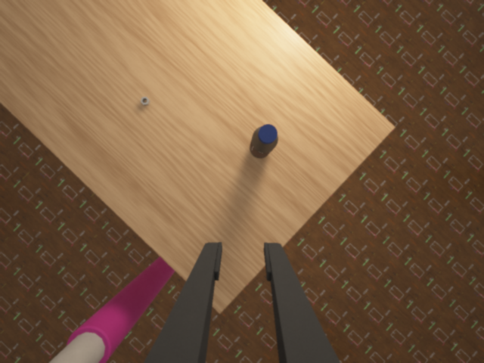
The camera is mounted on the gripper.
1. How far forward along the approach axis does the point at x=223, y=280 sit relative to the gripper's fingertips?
That'd be 11.2 inches.
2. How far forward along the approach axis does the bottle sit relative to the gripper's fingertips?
That'd be 11.2 inches.
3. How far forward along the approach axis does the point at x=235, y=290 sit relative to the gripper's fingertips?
That'd be 10.8 inches.
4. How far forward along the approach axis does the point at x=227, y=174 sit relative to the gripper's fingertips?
That'd be 15.2 inches.
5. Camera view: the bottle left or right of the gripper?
For the bottle, it's right.
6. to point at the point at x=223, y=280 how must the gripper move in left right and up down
Jog 1.7 inches left and 13.2 inches down.
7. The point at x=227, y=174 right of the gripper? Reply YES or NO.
NO.
